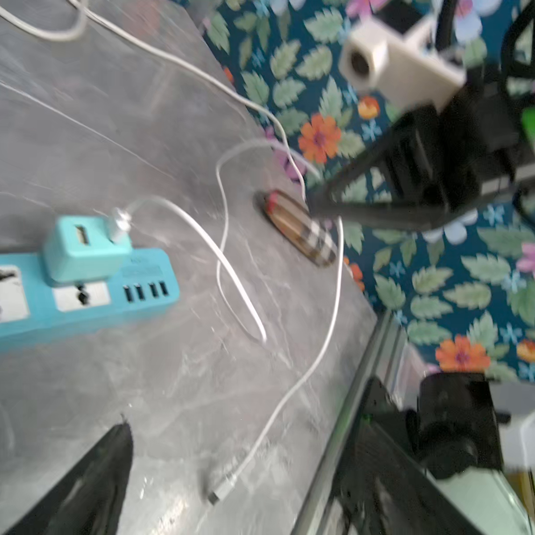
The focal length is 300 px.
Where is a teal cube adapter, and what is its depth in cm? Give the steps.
Position in the image: (88, 242)
Edge pixels: (41, 253), (130, 241)
Apparent size = √((130 - 41)² + (253 - 241)²) = 90 px
Real size ≈ 5.4 cm
Depth = focal length · real size / apparent size = 300 · 5.4 / 90 = 18.0 cm
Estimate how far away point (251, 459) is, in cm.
27.5
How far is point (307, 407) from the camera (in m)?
0.355
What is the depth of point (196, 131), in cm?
45.3
